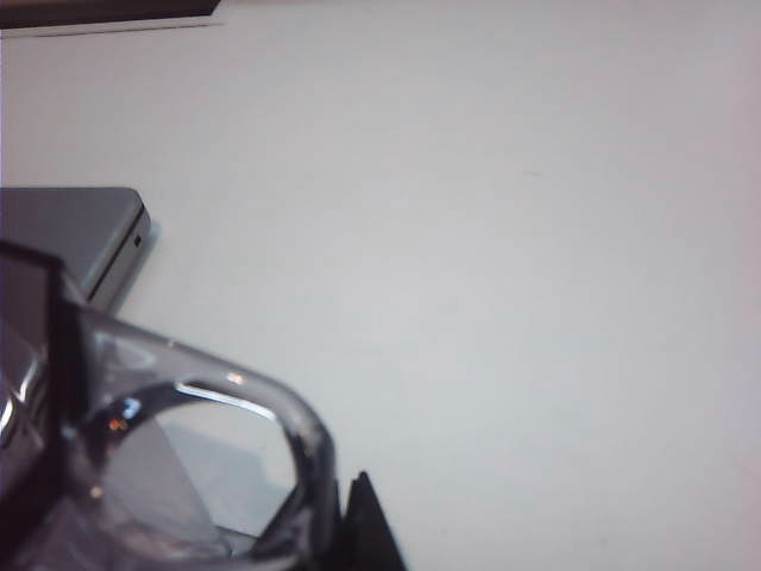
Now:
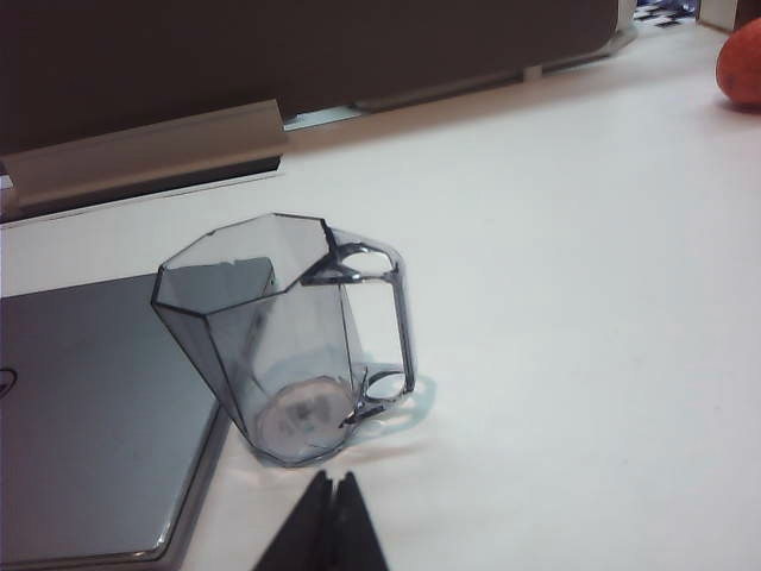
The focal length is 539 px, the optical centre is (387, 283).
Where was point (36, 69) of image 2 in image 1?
out of view
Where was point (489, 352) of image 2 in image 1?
[516, 499]
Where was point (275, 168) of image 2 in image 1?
[208, 13]
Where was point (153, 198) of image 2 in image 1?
[25, 33]
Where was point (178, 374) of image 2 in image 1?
out of view
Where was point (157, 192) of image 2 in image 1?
[34, 23]
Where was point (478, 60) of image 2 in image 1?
out of view
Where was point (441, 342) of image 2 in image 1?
[423, 445]
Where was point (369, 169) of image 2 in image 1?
[350, 35]
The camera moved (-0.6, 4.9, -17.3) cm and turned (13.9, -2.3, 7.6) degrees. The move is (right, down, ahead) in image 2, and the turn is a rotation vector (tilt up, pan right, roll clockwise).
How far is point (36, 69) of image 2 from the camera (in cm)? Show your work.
In image 1: out of view, so can't triangulate
Estimated depth ≈ 65.8 cm
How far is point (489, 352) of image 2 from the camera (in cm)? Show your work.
In image 1: (516, 499)
Lens distortion: small
Without the rotation = (516, 499) rotated by (-13.9, 2.3, -7.6) degrees = (600, 650)
Parallax in y = 650 - 352 = 298 px
Pixels from centre = 650 - 283 = 367 px
Depth = (focal length * move down - pixels from centre * move ahead) / parallax = (539 * 4.9 - 367 * (-17.3)) / 298 = (2641.1 - (-6349.1)) / 298 = 8990.2 / 298 = 30.2 cm
